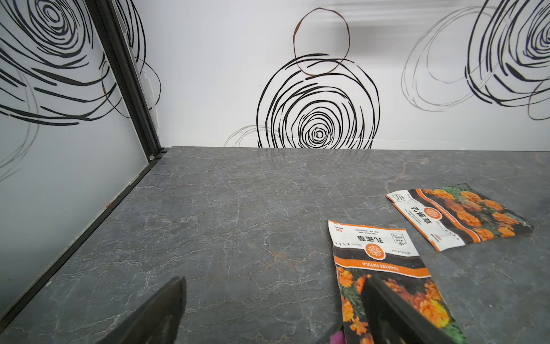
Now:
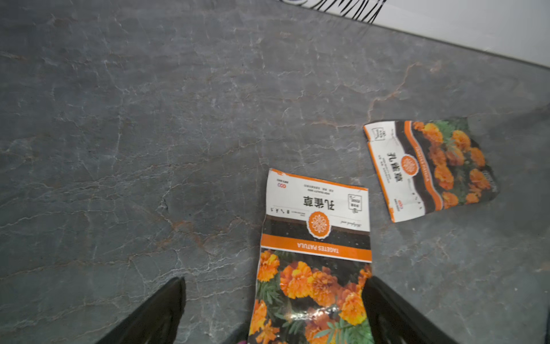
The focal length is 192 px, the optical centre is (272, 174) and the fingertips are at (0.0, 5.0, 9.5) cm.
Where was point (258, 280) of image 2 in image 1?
[340, 285]
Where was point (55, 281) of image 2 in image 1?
[207, 286]
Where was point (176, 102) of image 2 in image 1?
[265, 194]
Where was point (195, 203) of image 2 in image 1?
[284, 242]
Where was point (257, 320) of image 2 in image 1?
[347, 313]
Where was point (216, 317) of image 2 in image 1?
[313, 316]
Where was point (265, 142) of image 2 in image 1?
[321, 208]
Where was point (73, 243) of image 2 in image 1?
[217, 264]
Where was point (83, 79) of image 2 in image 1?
[220, 189]
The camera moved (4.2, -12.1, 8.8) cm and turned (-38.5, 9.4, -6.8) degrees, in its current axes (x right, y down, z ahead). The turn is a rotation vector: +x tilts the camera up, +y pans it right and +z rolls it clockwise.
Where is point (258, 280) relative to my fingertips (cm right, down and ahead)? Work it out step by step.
Same point in image 1: (340, 285)
Lens distortion: small
With the camera's turn undone = (340, 285) rotated by (38.5, -9.4, 6.8) degrees = (295, 148)
Shift in y = 148 − 280 = -132 px
Pixels from centre = 148 − 174 = -26 px
Depth = (focal length × move down − pixels from centre × move ahead) / shift = (192 × (-12.1) − (-26) × 8.8) / (-132) = (-2323.2 − (-228.8)) / (-132) = -2094.4 / (-132) = 15.9 cm
Right of the camera ≈ -1.2 cm
Down from the camera ≈ 8.3 cm
Offset = (right, down, depth) − fingertips = (-1.2, 8.3, 15.9) − (0.0, 5.0, 9.5) = (-1.2, 3.3, 6.4) cm
Between the fingers? no
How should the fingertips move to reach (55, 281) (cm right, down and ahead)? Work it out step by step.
Same point in image 1: (207, 286)
Lens distortion: small
With the camera's turn undone = (207, 286) rotated by (38.5, -9.4, 6.8) degrees = (174, 139)
Shift in y = 139 − 281 = -142 px
Pixels from centre = 139 − 174 = -35 px
Depth = (focal length × move down − pixels from centre × move ahead) / shift = (192 × (-12.1) − (-35) × 8.8) / (-142) = (-2323.2 − (-308)) / (-142) = -2015.2 / (-142) = 14.2 cm
Right of the camera ≈ -16.1 cm
Down from the camera ≈ 7.5 cm
Offset = (right, down, depth) − fingertips = (-16.1, 7.5, 14.2) − (0.0, 5.0, 9.5) = (-16.1, 2.5, 4.7) cm
Between the fingers? no
